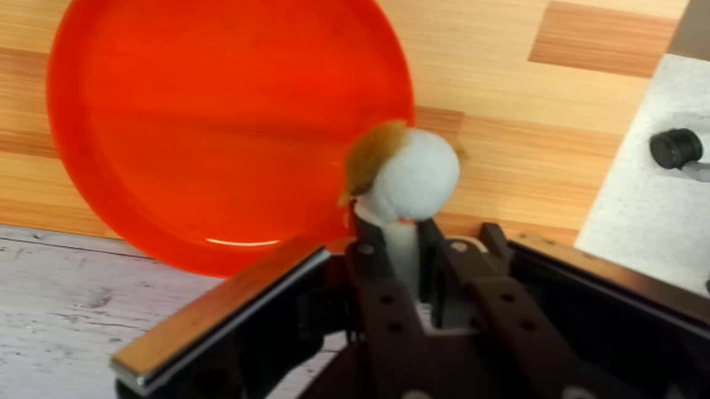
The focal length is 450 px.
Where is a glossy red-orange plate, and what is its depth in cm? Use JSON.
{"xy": [229, 69], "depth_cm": 24.0}
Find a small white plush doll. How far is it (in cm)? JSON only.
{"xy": [401, 160], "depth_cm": 13.9}
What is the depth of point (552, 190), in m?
0.263
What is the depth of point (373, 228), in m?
0.138
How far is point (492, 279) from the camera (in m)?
0.102
